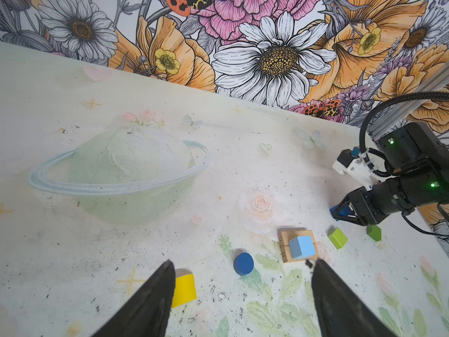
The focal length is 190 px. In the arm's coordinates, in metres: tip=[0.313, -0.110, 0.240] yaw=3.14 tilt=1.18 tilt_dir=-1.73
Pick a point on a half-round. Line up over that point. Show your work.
Half-round: pixel (183, 289)
Going straight down, the gripper lands at: (182, 311)
Gap right in the picture ≈ -0.005 m
Gap up in the picture ≈ 0.021 m
Picture right, in the arm's axes = (cos(yaw), sin(yaw)) = (cos(3.14), sin(3.14)) = (-1.000, 0.002)
Picture up, in the arm's axes = (-sin(yaw), cos(yaw)) = (-0.002, -1.000)
Move = gap right × picture right + gap up × picture up = -0.005 × (-1.000, 0.002) + 0.021 × (-0.002, -1.000) = (0.005, -0.021) m
Target = tip + move = (0.313, -0.110) + (0.005, -0.021) = (0.318, -0.131) m
Distance to move = √(0.005² + (-0.021)²) = 0.022 m
Lined up to begin with (within 0.02 m)? 0.022 ≥ 0.02, so no
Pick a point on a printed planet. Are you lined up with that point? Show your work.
Printed planet: pixel (121, 173)
Going straight down, the gripper lands at: (182, 311)
Gap right in the picture ≈ -0.136 m
Gap up in the picture ≈ 0.177 m
Picture right, in the arm's axes = (cos(yaw), sin(yaw)) = (cos(3.14), sin(3.14)) = (-1.000, 0.002)
Picture up, in the arm's axes = (-sin(yaw), cos(yaw)) = (-0.002, -1.000)
Move = gap right × picture right + gap up × picture up = -0.136 × (-1.000, 0.002) + 0.177 × (-0.002, -1.000) = (0.136, -0.177) m
Target = tip + move = (0.313, -0.110) + (0.136, -0.177) = (0.449, -0.287) m
Distance to move = √(0.136² + (-0.177)²) = 0.223 m
Lined up (within 0.02 m)? 0.223 ≥ 0.02, so no
